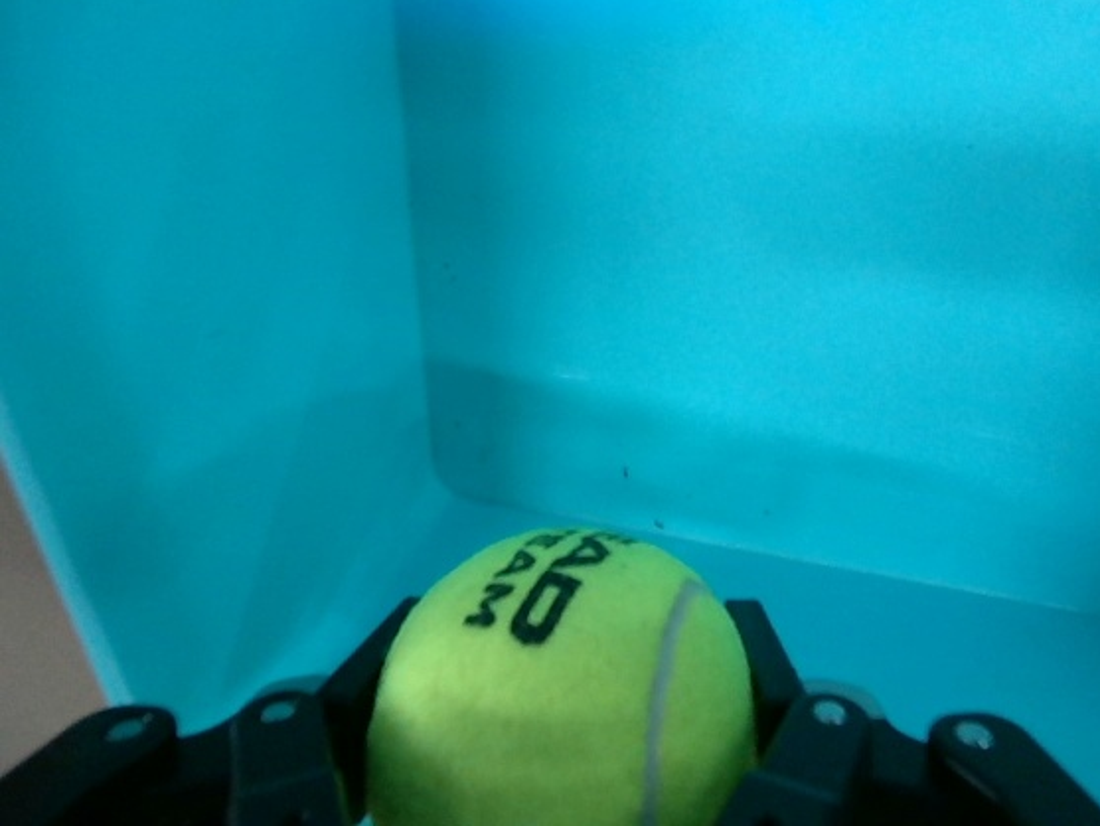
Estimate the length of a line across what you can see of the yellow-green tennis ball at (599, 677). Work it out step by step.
Actual size ≈ 5.5 cm
Endpoints: (382, 677), (749, 677)
Size in pixels = 749 - 382 = 367 px
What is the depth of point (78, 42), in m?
0.105
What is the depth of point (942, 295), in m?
0.172
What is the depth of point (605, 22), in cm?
15.9
